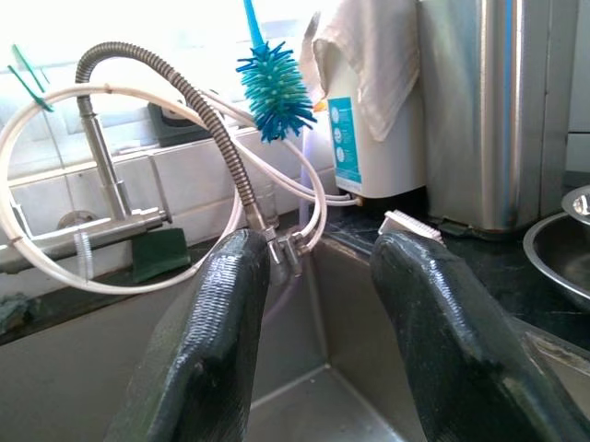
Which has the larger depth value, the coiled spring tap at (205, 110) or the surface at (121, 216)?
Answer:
The surface at (121, 216).
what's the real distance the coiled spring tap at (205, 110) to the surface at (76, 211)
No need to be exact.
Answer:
20cm.
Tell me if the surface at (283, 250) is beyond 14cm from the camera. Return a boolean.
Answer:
True
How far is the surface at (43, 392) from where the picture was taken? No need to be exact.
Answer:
37cm.
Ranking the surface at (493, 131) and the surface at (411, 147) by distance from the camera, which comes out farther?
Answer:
The surface at (411, 147).
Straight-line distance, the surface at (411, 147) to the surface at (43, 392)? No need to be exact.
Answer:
48cm.
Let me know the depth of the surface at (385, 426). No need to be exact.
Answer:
44cm.
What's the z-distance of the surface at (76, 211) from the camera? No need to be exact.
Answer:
40cm.
